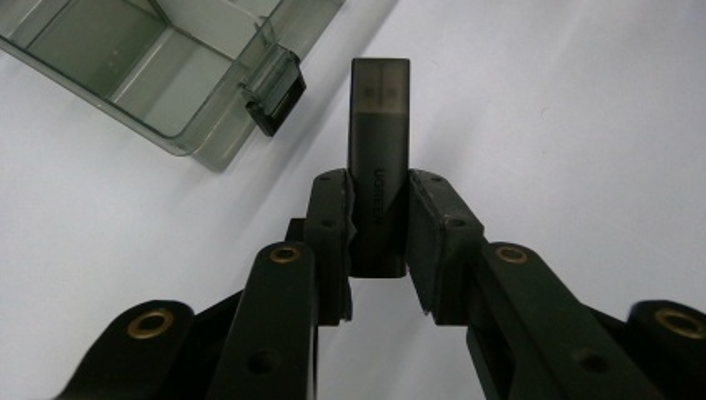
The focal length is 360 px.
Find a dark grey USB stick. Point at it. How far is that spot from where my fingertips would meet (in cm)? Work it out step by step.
Where the fingertips would meet: at (385, 206), depth: about 11.2 cm
Dark grey USB stick: at (380, 100), depth: about 8.9 cm
Forward = object depth - fingertip depth = 8.9 - 11.2 = -2.3 cm
Right of the fingertips: about -0.3 cm
Down from the fingertips: about -2.6 cm
Straight-line distance = sqrt(forward^2 + right^2 + down^2) = sqrt((-2.3)^2 + (-0.3)^2 + (-2.6)^2) = 3.5 cm
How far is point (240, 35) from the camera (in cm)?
13.5
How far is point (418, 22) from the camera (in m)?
0.166
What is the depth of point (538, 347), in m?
0.050
